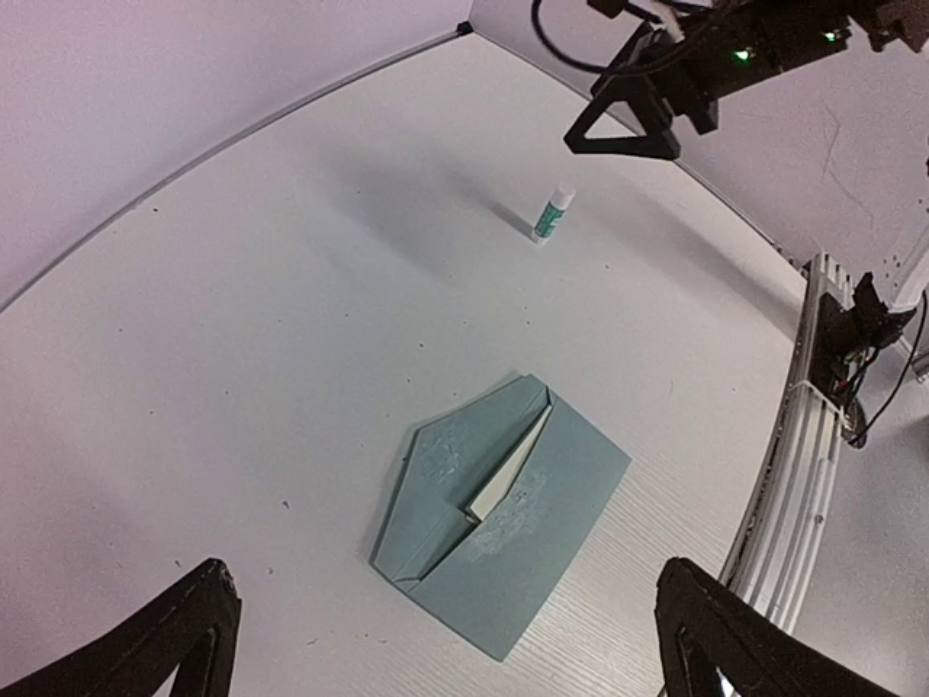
Q1. In the picture, does the envelope sit to the left or to the right of the jaws of the gripper?
A: right B: left
A1. A

Q2. As the camera sees it, how much left or right, up or down, and forward or back does the letter at (511,465) need to travel to get to the envelope at (552,524)?
A: 1 inch right, then 2 inches up, then 1 inch back B: 1 inch right, then 2 inches down, then 1 inch back C: 1 inch left, then 2 inches up, then 1 inch back D: 1 inch left, then 2 inches down, then 1 inch back
A2. B

